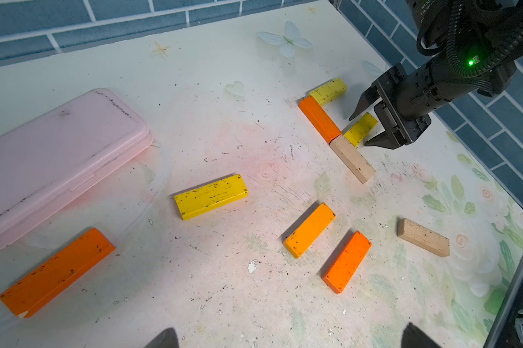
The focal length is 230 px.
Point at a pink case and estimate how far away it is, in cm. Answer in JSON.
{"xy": [36, 168], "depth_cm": 23.9}
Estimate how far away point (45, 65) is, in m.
0.312
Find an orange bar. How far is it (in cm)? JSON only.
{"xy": [27, 296], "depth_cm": 21.4}
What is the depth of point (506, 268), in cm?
42.1
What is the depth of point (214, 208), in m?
0.300
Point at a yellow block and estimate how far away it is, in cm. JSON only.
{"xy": [226, 190], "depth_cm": 30.3}
